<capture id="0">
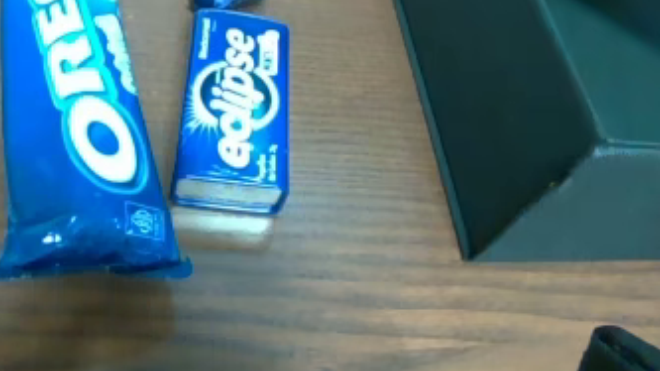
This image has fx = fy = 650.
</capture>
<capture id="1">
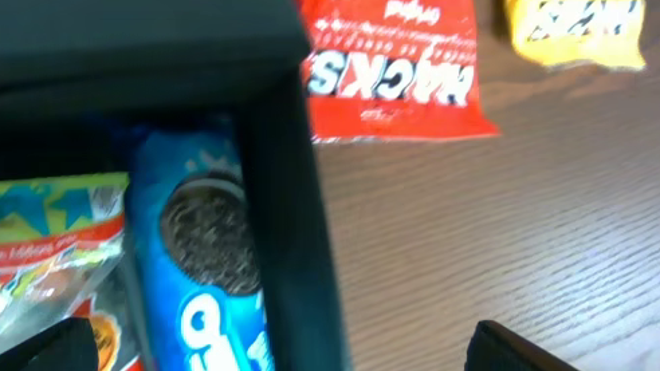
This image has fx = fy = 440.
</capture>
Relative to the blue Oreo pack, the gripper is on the right.
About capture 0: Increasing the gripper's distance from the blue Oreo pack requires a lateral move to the right.
